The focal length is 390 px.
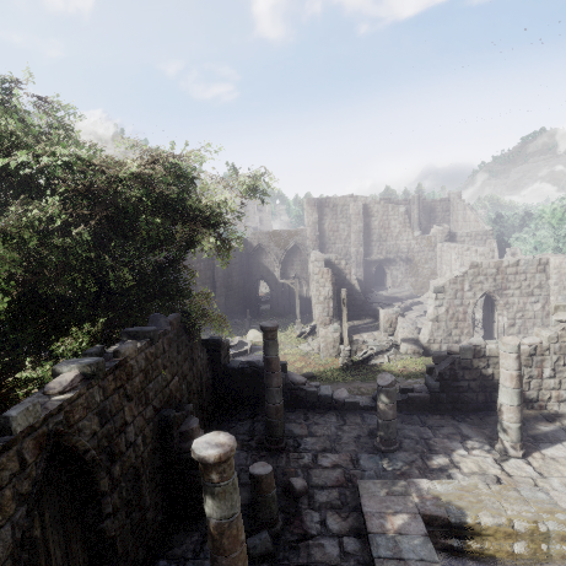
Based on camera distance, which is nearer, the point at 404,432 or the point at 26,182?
the point at 26,182

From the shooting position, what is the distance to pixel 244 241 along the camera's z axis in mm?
44936

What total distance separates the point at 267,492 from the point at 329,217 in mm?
38559

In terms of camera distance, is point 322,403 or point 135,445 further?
point 322,403

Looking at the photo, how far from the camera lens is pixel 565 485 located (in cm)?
1112

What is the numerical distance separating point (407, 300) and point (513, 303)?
44.6ft

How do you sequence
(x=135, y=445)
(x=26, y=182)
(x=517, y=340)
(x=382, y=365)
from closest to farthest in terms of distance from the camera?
(x=135, y=445) < (x=26, y=182) < (x=517, y=340) < (x=382, y=365)

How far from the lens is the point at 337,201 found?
4510 cm

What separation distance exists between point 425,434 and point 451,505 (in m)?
3.81

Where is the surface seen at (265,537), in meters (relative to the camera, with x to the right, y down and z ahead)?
(-0.42, 5.43, 8.92)

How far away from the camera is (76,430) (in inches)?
247

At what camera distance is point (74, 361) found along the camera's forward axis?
23.1ft

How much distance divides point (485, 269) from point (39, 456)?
26275 mm

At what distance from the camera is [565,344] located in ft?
47.5

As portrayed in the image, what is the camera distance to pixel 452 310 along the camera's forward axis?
26.4 metres

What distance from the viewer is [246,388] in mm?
15515

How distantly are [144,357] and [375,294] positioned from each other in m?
33.4

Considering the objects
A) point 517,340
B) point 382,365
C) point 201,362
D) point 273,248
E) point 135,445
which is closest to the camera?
point 135,445

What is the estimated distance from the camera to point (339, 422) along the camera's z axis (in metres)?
14.5

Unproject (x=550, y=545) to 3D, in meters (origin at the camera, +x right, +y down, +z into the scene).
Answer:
(5.69, 5.59, 9.44)

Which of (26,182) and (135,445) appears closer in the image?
(135,445)

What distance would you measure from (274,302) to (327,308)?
1610 centimetres

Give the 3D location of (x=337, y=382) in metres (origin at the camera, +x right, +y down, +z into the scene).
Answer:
(2.91, 5.47, 22.76)
